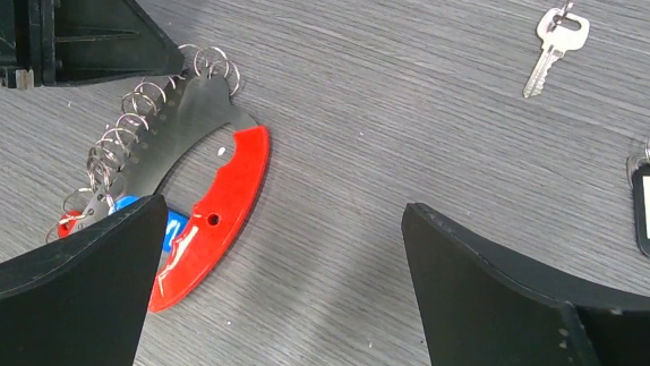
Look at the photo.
Query: Select the object closer to the gripper's fingertips: the red curved tag at (217,216) or the silver key at (561,39).
Result: The red curved tag.
Query: To end up at the blue tag at (180,220), should the silver key at (561,39) be nudged left or right?
Result: Left.
Query: In the displayed image, does the blue tag at (180,220) lie down or up relative to the silver key at (561,39)?
Result: Down.
